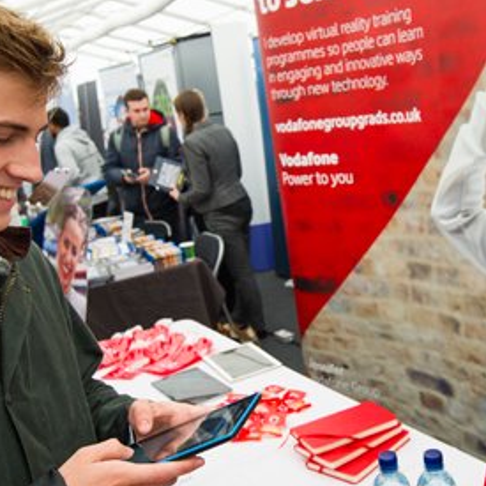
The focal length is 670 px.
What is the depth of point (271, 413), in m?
2.04
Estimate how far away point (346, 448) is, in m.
1.71
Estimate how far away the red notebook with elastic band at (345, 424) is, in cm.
180.1
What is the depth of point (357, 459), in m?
1.68
